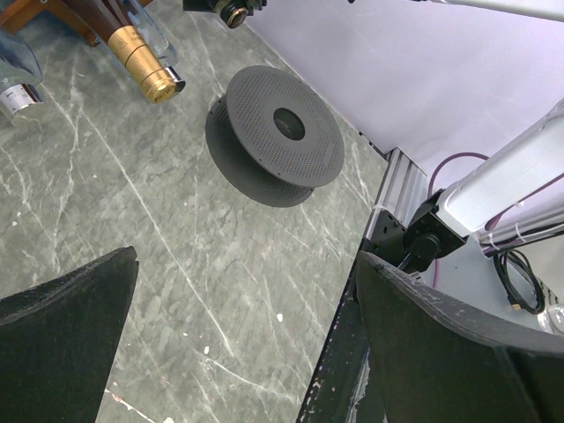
Along the camera's viewing axis, the surface at <443, 166> is 0.806 m out.
Along the camera's viewing axis, the surface at <427, 404> is 0.087 m out.
Along the camera's viewing axis, the surface at <561, 214> is 0.743 m out.
Along the camera's viewing axis, the surface at <493, 364> is 0.064 m out.
Along the camera's viewing axis, the surface at <325, 47> is 0.722 m out.
